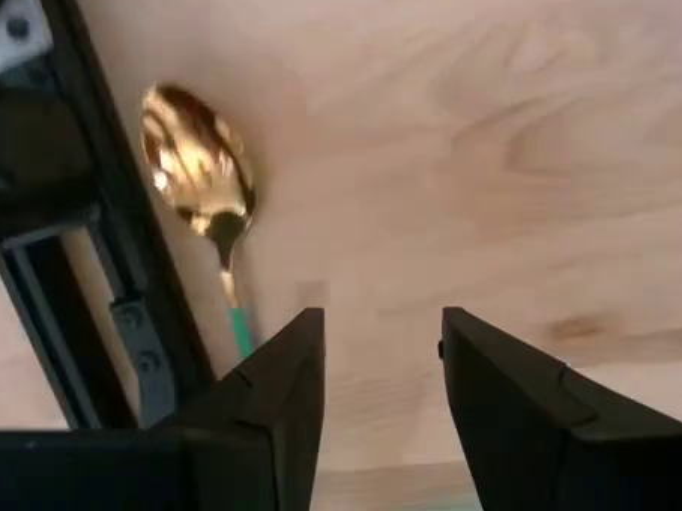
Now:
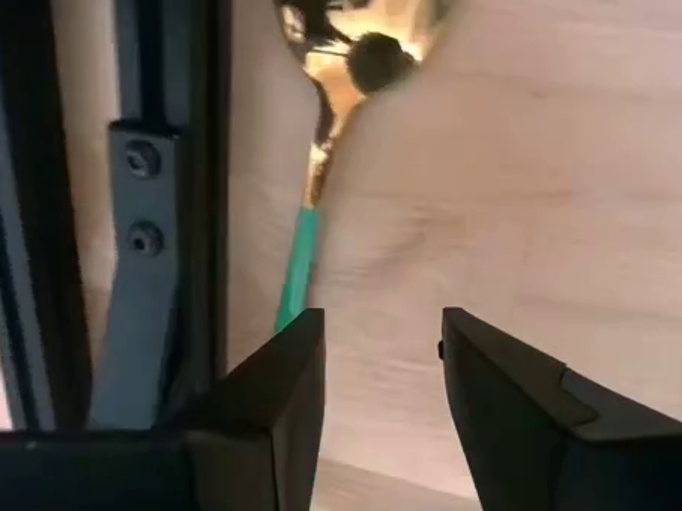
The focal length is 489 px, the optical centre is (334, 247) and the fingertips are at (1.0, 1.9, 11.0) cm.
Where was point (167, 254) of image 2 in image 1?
[163, 366]
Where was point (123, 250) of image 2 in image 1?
[139, 372]
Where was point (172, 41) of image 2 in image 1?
[127, 248]
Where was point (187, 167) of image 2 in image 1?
[155, 311]
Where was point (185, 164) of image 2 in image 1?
[153, 310]
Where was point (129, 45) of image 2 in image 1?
[107, 260]
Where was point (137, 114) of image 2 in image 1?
[123, 294]
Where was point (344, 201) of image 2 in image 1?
[254, 299]
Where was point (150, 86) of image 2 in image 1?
[125, 276]
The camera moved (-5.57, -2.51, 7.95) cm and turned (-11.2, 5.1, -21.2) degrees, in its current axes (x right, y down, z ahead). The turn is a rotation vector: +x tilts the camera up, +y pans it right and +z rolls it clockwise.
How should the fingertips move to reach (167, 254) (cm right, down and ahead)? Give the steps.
Match in image 1: (163, 366)
Lens distortion: small
Corrected for the turn = (163, 366) rotated by (11.2, -5.1, 21.2) degrees = (101, 194)
Shift in x = 101 - 167 = -66 px
Pixels from centre = 101 - 334 = -233 px
Depth = (focal length * move right - pixels from centre * move ahead) / shift = (489 * (-5.57) - (-233) * 7.95) / (-66) = (-2723.73 - (-1852.35)) / (-66) = -871.38 / (-66) = 13.2 cm
Right of the camera = (x - centre x) * depth / focal length = (167 - 334) * 13.2 / 489 = -4.5 cm
Down from the camera = (y - centre y) * depth / focal length = (254 - 247) * 13.2 / 489 = 0.2 cm
Offset = (right, down, depth) - fingertips = (-4.5, 0.2, 13.2) - (1.0, 1.9, 11.0) = (-5.5, -1.7, 2.2) cm
Between the fingers? no
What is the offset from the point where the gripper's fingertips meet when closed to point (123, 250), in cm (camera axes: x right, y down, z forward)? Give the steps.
Match in image 1: (139, 372)
Lens distortion: small
Corrected for the turn = (139, 372) rotated by (11.2, -5.1, 21.2) degrees = (75, 191)
Shift in y = 191 - 250 = -59 px
Pixels from centre = 191 - 247 = -56 px
Depth = (focal length * move down - pixels from centre * move ahead) / shift = (489 * (-2.51) - (-56) * 7.95) / (-59) = (-1227.39 - (-445.2)) / (-59) = -782.19 / (-59) = 13.3 cm
Right of the camera = (x - centre x) * depth / focal length = (123 - 334) * 13.3 / 489 = -5.7 cm
Down from the camera = (y - centre y) * depth / focal length = (250 - 247) * 13.3 / 489 = 0.1 cm
Offset = (right, down, depth) - fingertips = (-5.7, 0.1, 13.3) - (1.0, 1.9, 11.0) = (-6.7, -1.8, 2.3) cm
Between the fingers? no
